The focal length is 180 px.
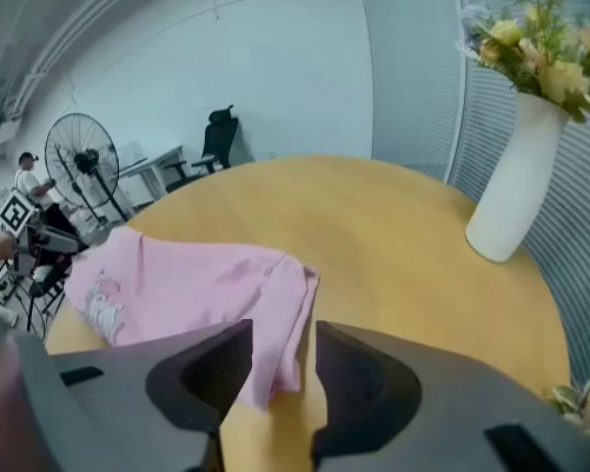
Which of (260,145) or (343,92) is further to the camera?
(260,145)

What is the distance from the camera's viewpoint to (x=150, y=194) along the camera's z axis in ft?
6.966

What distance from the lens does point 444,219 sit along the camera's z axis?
0.280 metres

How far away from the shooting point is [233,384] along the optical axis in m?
0.074

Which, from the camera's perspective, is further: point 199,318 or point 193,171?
point 193,171

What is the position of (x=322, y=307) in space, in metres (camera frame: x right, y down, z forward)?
(0.031, 0.081, 0.192)

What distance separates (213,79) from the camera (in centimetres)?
134.5

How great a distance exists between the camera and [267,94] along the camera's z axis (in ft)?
4.868

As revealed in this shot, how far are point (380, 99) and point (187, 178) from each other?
1.933 meters

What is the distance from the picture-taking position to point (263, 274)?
22.4 cm

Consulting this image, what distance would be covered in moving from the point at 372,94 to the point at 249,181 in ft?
5.633

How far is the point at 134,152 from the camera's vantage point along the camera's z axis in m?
1.482

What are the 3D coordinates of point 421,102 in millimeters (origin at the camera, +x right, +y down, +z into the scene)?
(768, -790, 801)

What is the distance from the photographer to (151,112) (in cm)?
144.9

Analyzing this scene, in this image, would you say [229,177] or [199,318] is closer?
[199,318]

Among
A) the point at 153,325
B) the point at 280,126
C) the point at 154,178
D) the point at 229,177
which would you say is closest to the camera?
the point at 153,325

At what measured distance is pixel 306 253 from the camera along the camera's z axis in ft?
0.839

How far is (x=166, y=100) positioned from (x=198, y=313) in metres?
2.409

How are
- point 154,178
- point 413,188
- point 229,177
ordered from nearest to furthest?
point 413,188 → point 229,177 → point 154,178

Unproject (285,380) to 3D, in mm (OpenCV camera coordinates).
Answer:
(-7, 129, 133)

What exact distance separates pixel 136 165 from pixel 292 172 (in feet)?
6.849

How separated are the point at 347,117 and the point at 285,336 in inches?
78.94

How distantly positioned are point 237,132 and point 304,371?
7.009 ft
